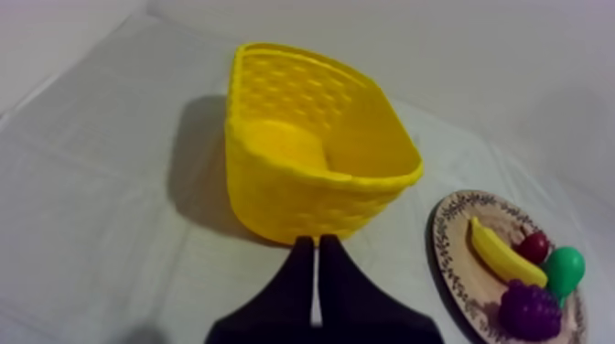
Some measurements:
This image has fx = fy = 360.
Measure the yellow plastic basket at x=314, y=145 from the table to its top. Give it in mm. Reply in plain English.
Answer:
In this pose, the height of the yellow plastic basket at x=314, y=145 is 114 mm.
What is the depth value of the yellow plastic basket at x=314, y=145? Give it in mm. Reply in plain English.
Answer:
The estimated depth of the yellow plastic basket at x=314, y=145 from the camera is 492 mm.
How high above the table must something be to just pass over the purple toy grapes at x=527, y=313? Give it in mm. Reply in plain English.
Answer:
The top of the purple toy grapes at x=527, y=313 is 67 mm above the table.
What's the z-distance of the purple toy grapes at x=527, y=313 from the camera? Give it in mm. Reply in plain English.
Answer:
In this image, the depth of the purple toy grapes at x=527, y=313 is roughly 316 mm.
